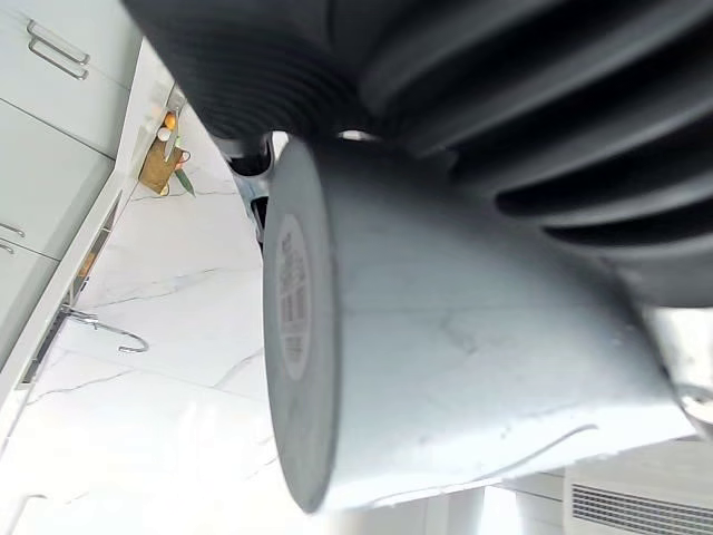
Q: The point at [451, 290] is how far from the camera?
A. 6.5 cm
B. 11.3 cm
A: A. 6.5 cm
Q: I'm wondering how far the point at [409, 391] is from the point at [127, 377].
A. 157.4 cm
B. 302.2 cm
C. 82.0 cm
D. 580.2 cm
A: A. 157.4 cm
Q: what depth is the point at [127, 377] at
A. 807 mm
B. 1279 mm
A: B. 1279 mm
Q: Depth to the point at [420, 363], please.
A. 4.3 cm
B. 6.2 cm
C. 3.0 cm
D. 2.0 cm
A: B. 6.2 cm
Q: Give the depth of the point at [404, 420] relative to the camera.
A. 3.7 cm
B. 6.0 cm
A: B. 6.0 cm
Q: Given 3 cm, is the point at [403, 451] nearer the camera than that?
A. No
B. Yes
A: A. No
